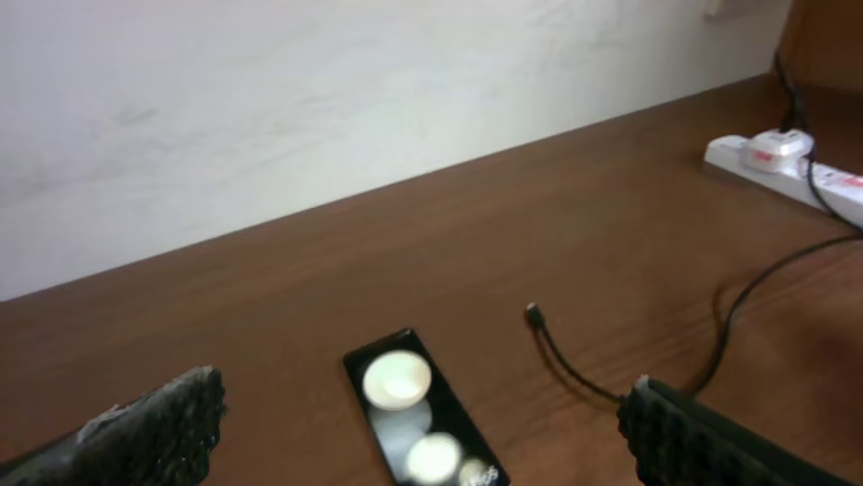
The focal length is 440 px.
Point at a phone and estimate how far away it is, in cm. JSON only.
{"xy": [436, 451], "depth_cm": 31.1}
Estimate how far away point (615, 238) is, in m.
0.497
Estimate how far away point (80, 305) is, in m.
0.487
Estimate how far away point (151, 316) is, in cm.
46.3
